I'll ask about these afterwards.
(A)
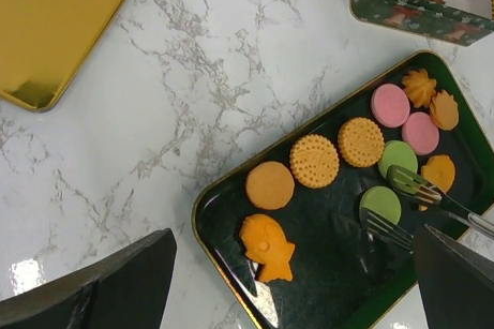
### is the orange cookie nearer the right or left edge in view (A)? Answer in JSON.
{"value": "right"}

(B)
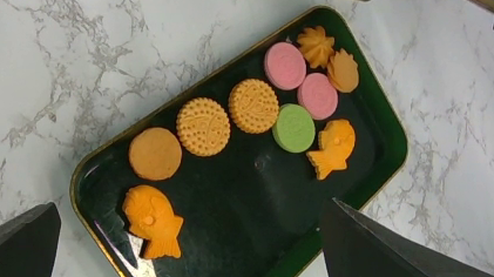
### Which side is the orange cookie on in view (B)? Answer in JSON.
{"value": "left"}

